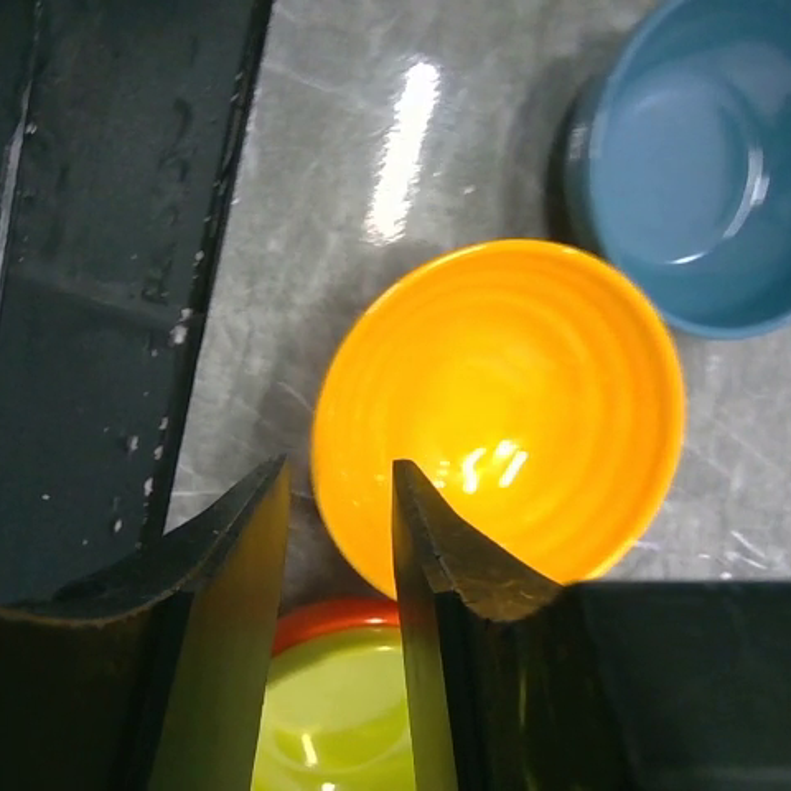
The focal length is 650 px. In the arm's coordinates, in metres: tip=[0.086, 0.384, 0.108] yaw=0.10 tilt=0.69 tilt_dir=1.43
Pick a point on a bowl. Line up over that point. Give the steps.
Bowl: pixel (514, 369)
Going straight down, the gripper lands at: (314, 421)
Gap right in the picture ≈ 0.076 m
Gap up in the picture ≈ 0.007 m
Picture right, in the arm's axes = (cos(yaw), sin(yaw)) = (cos(0.10), sin(0.10)) = (0.995, 0.100)
Picture up, in the arm's axes = (-sin(yaw), cos(yaw)) = (-0.100, 0.995)
Move = gap right × picture right + gap up × picture up = 0.076 × (0.995, 0.100) + 0.007 × (-0.100, 0.995) = (0.075, 0.015) m
Target = tip + move = (0.086, 0.384) + (0.075, 0.015) = (0.161, 0.399) m
Distance to move = √(0.075² + 0.015²) = 0.076 m
Lined up already (within 0.02 m)? 0.076 ≥ 0.02, so no
